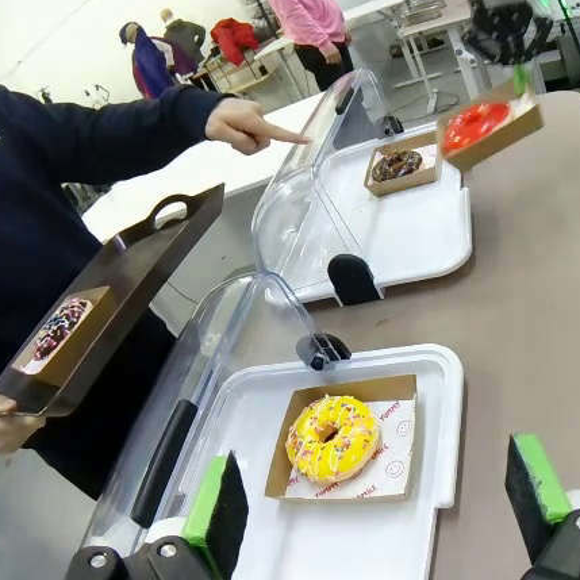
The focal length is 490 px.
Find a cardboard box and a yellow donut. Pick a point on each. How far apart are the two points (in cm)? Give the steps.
Cardboard box: at (394, 390), depth ≈ 48.9 cm
Yellow donut: at (333, 437), depth ≈ 47.3 cm
Difference in the image plane ≈ 7.6 cm
Depth difference = 48.9 - 47.3 = 1.6 cm
Distance = sqrt(difference in the image plane^2 + depth difference^2) = sqrt(7.6^2 + 1.6^2) = 7.8 cm
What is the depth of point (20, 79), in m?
3.424
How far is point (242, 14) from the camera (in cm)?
351.8
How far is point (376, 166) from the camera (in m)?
0.836
